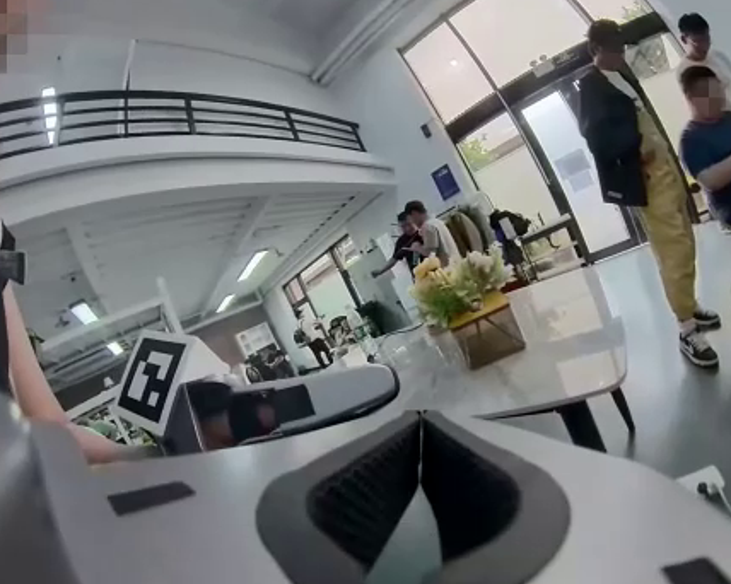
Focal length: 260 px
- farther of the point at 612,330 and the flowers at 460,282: flowers at 460,282
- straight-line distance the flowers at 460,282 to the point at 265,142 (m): 2.68
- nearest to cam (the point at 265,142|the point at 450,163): point at 265,142
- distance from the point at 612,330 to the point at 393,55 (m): 4.87
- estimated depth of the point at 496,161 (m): 3.10
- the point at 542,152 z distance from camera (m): 2.65
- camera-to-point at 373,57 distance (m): 3.47
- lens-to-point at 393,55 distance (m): 3.26
